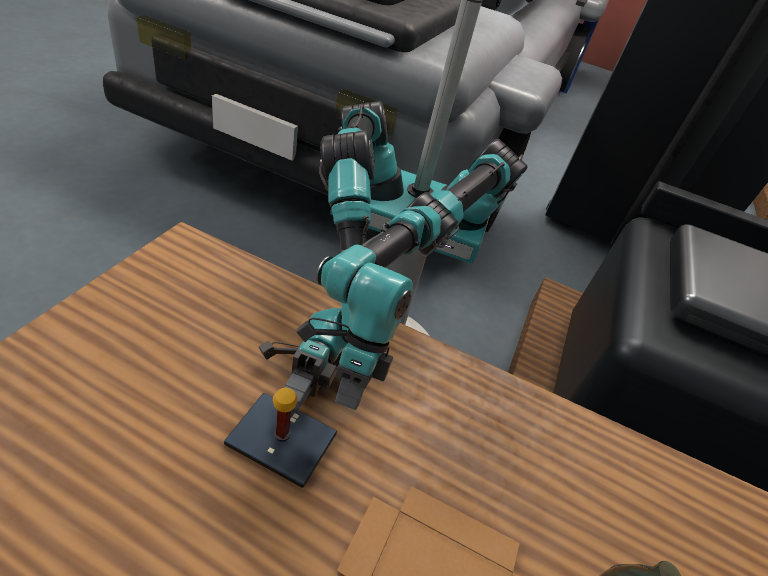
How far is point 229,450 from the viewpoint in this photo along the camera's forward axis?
34.07 inches

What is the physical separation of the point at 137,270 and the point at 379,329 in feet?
2.192

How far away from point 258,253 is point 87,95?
1.965 m

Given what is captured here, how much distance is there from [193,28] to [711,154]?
7.773 ft

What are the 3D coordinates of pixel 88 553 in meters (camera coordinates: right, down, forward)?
(-0.422, 0.379, 0.716)

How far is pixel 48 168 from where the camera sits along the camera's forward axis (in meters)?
2.730

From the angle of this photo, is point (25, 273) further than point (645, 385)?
Yes

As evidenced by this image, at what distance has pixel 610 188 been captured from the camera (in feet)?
9.740

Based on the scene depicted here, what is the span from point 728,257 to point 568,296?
2.889 ft

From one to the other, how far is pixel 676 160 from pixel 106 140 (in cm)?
323.2

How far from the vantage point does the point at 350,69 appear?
6.706 ft

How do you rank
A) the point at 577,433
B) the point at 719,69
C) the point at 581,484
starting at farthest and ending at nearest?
1. the point at 719,69
2. the point at 577,433
3. the point at 581,484

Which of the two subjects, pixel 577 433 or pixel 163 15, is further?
pixel 163 15

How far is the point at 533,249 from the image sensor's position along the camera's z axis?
118.64 inches

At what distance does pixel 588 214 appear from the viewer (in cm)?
311.3

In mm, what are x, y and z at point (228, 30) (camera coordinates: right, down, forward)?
(-672, -1112, 2168)

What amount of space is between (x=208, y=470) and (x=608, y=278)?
59.85 inches

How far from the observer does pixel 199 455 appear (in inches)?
33.44

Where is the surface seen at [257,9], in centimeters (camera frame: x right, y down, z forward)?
(-53.4, -117.5, 211.7)

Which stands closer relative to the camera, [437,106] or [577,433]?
[577,433]

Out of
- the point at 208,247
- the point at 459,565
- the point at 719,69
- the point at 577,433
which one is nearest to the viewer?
the point at 459,565

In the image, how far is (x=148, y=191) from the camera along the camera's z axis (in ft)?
8.998

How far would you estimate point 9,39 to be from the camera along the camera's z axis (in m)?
3.792
